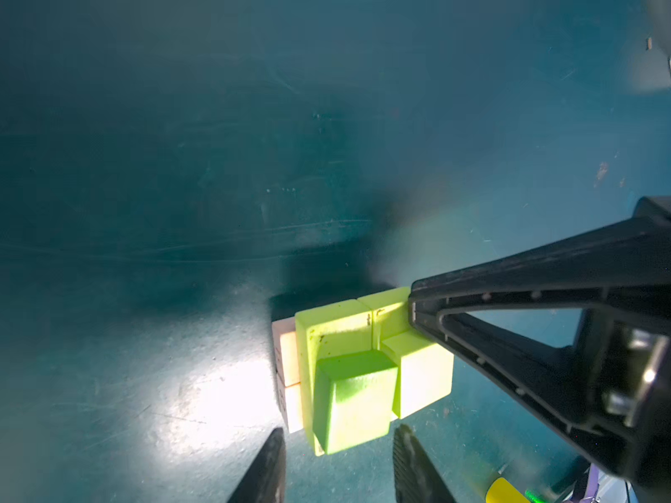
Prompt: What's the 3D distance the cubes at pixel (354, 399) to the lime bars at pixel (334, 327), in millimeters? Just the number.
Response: 26

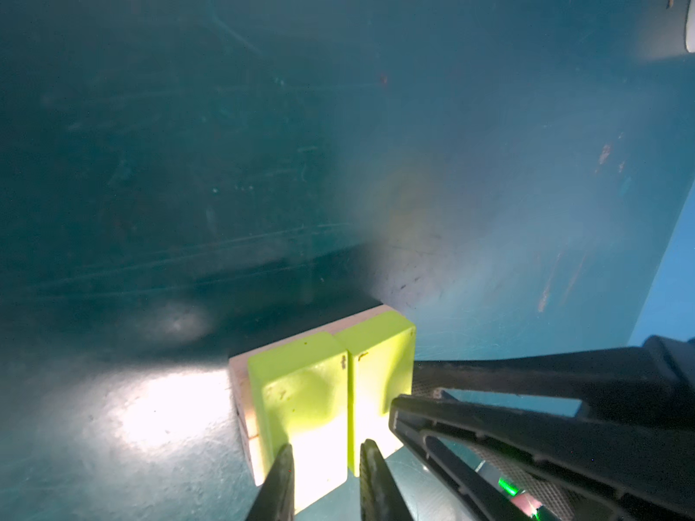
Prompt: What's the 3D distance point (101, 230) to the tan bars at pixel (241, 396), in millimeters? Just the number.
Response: 63

